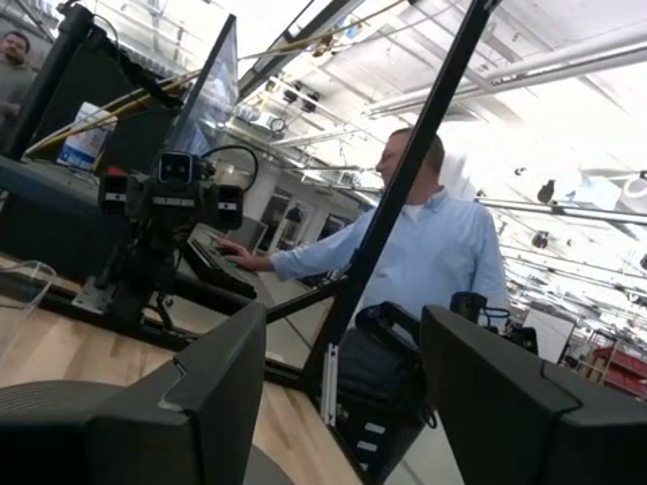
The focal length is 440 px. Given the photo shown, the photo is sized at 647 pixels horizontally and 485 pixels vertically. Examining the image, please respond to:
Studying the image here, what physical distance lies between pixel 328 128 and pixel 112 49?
8.274 feet

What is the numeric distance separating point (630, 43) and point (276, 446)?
2.138 meters

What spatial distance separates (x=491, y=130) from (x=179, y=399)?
2.962m

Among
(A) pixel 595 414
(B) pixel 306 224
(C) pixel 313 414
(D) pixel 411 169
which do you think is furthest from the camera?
(B) pixel 306 224

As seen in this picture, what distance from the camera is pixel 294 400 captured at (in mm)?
621

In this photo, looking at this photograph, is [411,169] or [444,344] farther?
[411,169]

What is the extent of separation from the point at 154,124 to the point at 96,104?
173mm

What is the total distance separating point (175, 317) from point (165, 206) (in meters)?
0.216

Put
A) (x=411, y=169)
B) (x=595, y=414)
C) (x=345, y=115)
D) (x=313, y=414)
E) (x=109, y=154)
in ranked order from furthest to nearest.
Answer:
1. (x=345, y=115)
2. (x=109, y=154)
3. (x=411, y=169)
4. (x=313, y=414)
5. (x=595, y=414)

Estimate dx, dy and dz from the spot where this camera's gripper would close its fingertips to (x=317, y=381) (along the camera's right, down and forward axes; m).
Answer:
(-0.016, 0.199, 0.575)

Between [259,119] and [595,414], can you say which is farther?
[259,119]

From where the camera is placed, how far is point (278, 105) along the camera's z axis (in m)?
3.543

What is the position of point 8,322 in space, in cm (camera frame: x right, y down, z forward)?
(-33.6, 8.6, 44.6)

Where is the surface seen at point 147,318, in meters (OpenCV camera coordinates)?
(-0.254, 0.110, 0.615)

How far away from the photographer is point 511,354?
0.078 m

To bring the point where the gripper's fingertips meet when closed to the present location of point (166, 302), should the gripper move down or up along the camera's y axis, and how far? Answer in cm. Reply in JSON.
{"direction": "down", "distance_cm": 7.3}

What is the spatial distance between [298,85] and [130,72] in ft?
7.502

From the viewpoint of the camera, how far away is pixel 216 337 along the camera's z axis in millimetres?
84

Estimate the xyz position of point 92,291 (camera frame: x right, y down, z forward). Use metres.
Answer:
(-0.310, 0.066, 0.567)

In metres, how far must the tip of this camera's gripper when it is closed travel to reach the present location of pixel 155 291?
0.555

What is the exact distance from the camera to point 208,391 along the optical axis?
0.207 ft

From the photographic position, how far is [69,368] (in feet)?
1.401

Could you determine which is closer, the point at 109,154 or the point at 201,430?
the point at 201,430

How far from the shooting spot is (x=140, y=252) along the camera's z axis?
572 mm

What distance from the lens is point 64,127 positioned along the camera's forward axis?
3.786 feet

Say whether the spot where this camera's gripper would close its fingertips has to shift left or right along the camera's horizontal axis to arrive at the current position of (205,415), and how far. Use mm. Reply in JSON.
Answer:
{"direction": "left", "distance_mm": 22}

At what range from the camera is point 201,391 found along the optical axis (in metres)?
0.063
